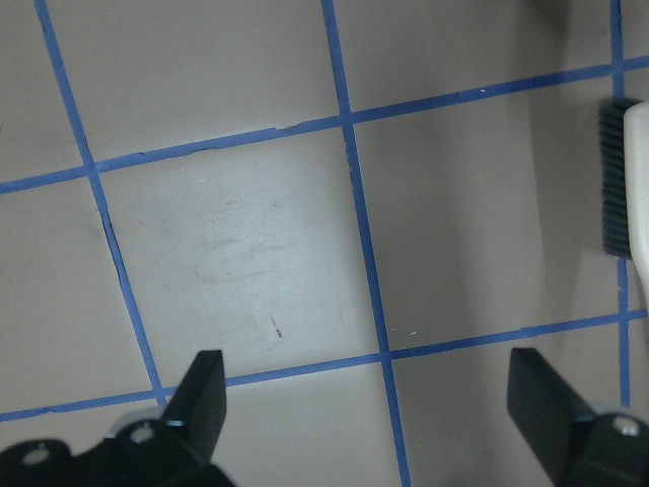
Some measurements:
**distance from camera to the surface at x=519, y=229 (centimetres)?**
45.0 centimetres

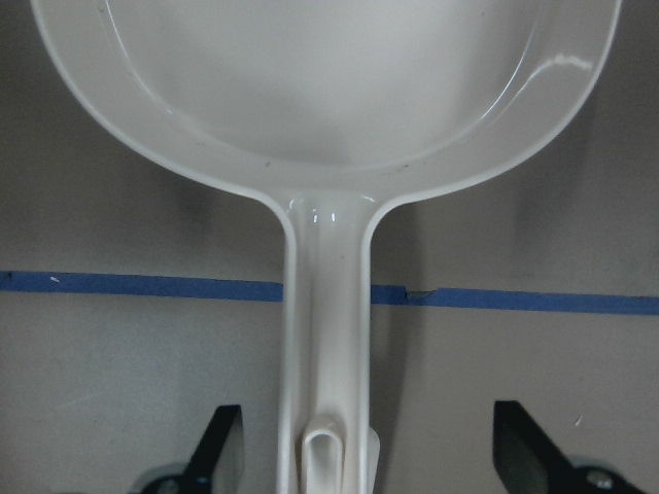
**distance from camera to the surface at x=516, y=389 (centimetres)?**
25.4 centimetres

